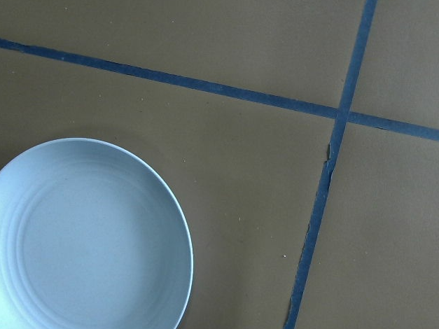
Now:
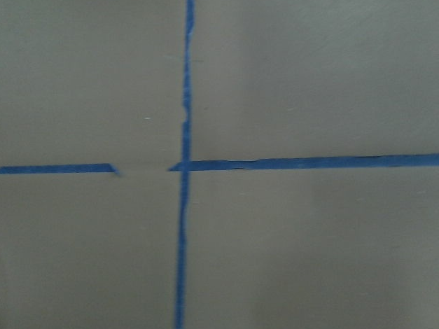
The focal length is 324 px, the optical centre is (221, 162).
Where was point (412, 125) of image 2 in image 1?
[153, 46]
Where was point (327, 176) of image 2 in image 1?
[82, 73]
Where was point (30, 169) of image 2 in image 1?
out of view
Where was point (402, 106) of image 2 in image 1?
[151, 29]
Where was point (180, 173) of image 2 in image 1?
out of view
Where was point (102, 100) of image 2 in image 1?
out of view
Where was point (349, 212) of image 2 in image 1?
[91, 105]
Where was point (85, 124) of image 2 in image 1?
out of view
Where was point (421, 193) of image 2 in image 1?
[144, 101]
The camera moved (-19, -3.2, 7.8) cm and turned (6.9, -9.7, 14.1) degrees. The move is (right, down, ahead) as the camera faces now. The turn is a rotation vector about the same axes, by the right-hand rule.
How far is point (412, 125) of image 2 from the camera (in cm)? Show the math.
Match in image 1: (153, 46)
Lens distortion: small
Without the rotation = (153, 46) rotated by (-6.9, 9.7, -14.1) degrees = (190, 103)
Disparity in x = 190 − 412 = -222 px
Pixels from centre = 190 − 221 = -31 px
Depth = (focal length × move right − pixels from centre × move ahead) / disparity = (324 × (-19) − (-31) × 7.8) / (-222) = (-6156 − (-241.8)) / (-222) = -5914.2 / (-222) = 26.6 cm
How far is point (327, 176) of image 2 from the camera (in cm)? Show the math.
Match in image 1: (82, 73)
Lens distortion: small
Without the rotation = (82, 73) rotated by (-6.9, 9.7, -14.1) degrees = (133, 144)
Disparity in x = 133 − 327 = -194 px
Pixels from centre = 133 − 221 = -88 px
Depth = (focal length × move right − pixels from centre × move ahead) / disparity = (324 × (-19) − (-88) × 7.8) / (-194) = (-6156 − (-686.4)) / (-194) = -5469.6 / (-194) = 28.2 cm
